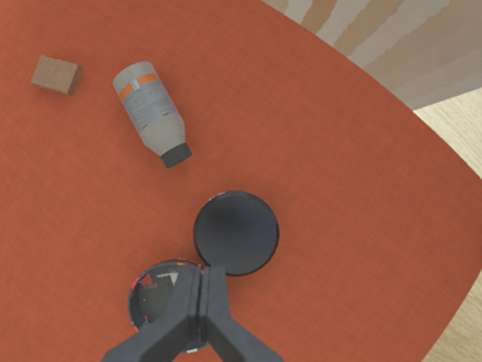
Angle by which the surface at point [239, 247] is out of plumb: 90°
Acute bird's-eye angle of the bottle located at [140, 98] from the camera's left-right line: 60°
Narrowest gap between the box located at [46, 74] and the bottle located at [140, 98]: 2.2in
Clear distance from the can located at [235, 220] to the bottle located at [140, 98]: 1.9in
